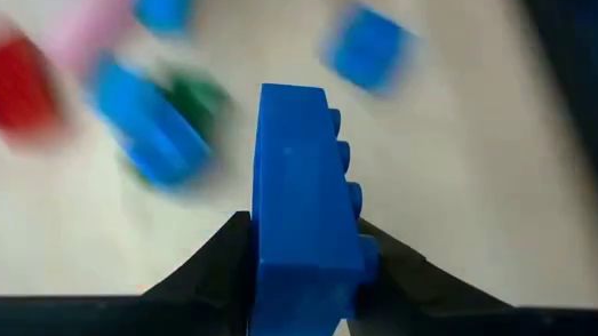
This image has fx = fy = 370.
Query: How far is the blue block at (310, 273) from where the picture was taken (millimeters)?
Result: around 66 millimeters
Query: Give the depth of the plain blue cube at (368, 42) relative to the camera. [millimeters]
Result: around 186 millimeters
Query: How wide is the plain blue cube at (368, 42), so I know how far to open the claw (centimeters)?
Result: around 3.5 centimeters
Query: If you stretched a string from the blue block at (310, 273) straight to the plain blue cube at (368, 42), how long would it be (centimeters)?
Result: around 15.3 centimeters
